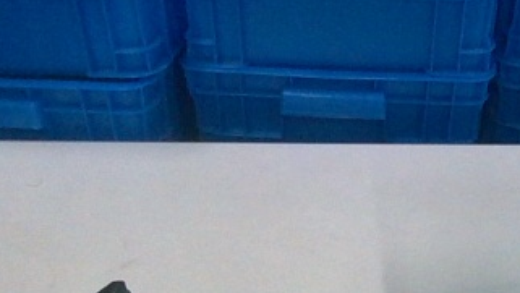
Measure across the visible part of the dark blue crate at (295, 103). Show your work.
Actual size ≈ 29.4 cm
Edge pixels: (193, 100), (482, 109)
Apparent size = √((482 − 193)² + (109 − 100)²) = 289 px
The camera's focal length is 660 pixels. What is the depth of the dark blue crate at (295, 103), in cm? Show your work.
Depth = focal length × actual size / apparent size = 660 × 29.4 / 289 = 67.1 cm
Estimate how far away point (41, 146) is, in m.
0.61
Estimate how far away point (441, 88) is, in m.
0.65
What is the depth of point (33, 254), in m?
0.49
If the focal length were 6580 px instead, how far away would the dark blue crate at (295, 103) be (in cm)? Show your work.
Depth = focal length × actual size / apparent size = 6580 × 29.4 / 289 = 669.4 cm
